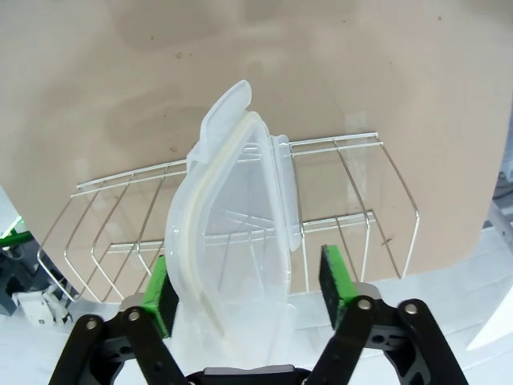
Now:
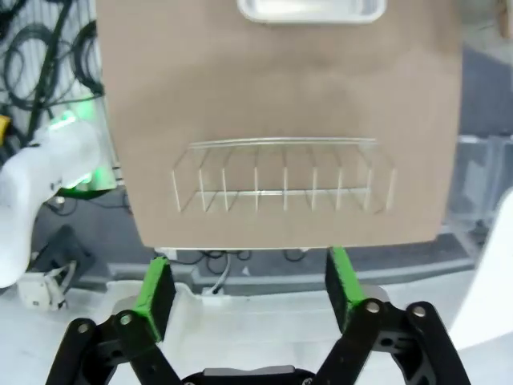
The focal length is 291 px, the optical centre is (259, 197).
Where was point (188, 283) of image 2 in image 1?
hidden
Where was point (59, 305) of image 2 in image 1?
[64, 319]
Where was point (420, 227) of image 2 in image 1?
[451, 250]
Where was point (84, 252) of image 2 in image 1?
hidden
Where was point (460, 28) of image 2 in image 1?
out of view
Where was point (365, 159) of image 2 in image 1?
[361, 168]
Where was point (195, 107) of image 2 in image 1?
[65, 131]
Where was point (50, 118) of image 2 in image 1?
out of view
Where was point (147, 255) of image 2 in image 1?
hidden
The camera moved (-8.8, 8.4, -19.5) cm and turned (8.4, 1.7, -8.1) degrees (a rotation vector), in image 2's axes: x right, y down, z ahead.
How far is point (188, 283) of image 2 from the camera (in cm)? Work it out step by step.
In image 1: hidden, so can't triangulate
Depth ≈ 182.1 cm
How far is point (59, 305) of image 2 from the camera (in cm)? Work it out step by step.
In image 1: (64, 319)
Lens distortion: too large to triangulate
Depth ≈ 145.4 cm
